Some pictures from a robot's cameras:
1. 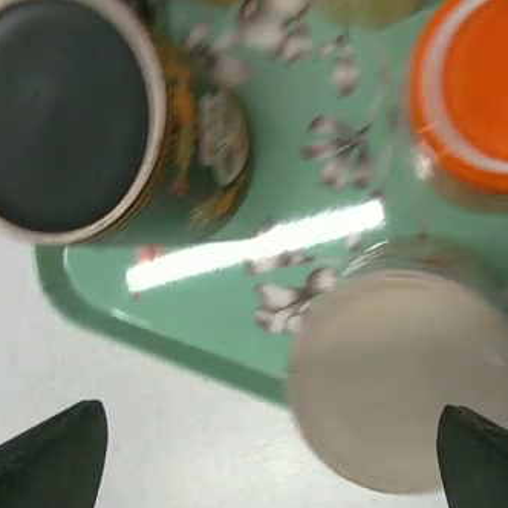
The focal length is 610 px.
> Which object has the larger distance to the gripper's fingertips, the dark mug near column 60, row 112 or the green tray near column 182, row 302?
the green tray
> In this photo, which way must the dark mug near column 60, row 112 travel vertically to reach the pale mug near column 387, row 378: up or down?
down
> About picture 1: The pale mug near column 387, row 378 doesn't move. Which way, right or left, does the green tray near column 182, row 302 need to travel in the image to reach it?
right
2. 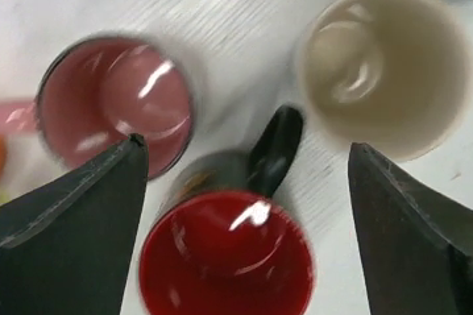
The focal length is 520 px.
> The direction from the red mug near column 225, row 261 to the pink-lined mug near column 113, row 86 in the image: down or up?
up
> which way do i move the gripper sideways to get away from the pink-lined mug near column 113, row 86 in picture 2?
right
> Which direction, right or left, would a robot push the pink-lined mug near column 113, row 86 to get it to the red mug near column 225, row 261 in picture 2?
right
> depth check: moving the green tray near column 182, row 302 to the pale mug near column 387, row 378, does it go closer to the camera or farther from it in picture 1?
closer
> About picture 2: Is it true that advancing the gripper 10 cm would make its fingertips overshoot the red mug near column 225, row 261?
yes
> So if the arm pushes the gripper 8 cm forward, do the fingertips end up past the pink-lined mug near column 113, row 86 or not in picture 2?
no
